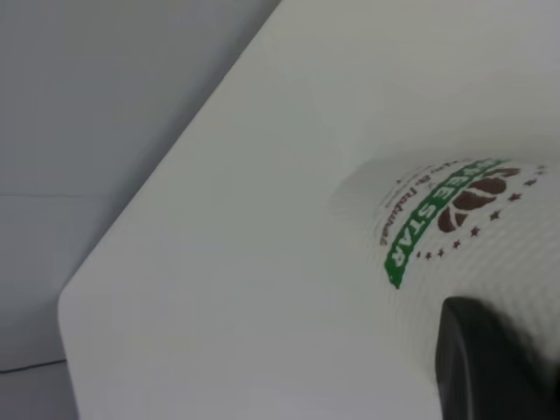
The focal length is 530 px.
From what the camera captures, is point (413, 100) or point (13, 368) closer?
point (413, 100)

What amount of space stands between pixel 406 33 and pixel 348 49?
0.035 m

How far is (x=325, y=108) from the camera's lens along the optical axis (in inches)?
11.49

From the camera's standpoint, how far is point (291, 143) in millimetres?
312

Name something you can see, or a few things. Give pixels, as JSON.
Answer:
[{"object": "cup", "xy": [464, 237]}]

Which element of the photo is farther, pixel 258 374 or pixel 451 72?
pixel 258 374

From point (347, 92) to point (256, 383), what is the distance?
0.596 feet

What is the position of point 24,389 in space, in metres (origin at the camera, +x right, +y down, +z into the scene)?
(-0.342, 0.227, 0.707)

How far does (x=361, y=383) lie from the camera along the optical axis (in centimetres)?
27.1

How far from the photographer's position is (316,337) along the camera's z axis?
11.55 inches

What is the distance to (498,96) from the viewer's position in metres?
0.221

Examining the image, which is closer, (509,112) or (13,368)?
(509,112)

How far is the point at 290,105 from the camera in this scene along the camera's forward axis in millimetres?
312

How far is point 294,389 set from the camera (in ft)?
1.005

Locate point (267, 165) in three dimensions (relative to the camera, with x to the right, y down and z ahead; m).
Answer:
(-0.011, -0.031, 0.328)

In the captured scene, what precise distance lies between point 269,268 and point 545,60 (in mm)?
186

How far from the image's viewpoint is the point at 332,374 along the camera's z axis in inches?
11.22

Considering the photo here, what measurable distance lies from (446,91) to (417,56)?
0.024 meters
